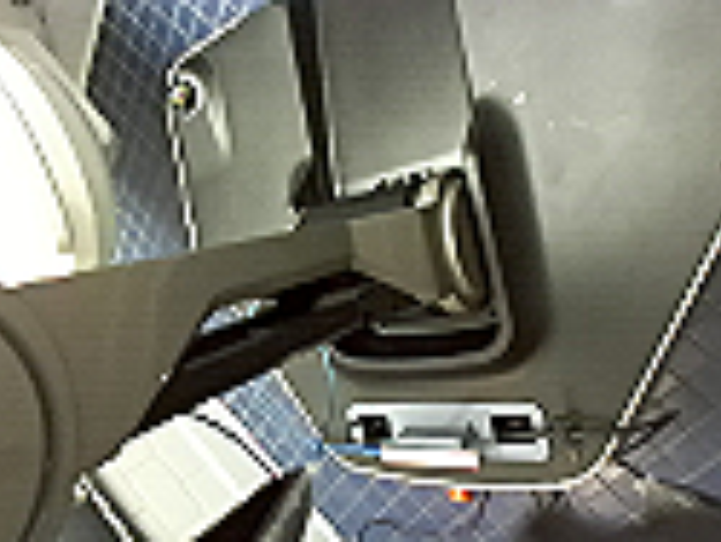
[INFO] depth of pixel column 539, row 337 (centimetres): 46
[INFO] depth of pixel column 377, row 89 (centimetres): 54
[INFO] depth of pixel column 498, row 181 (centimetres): 44
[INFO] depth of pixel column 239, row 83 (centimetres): 61
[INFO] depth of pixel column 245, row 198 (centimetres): 64
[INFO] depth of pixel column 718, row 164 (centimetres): 36
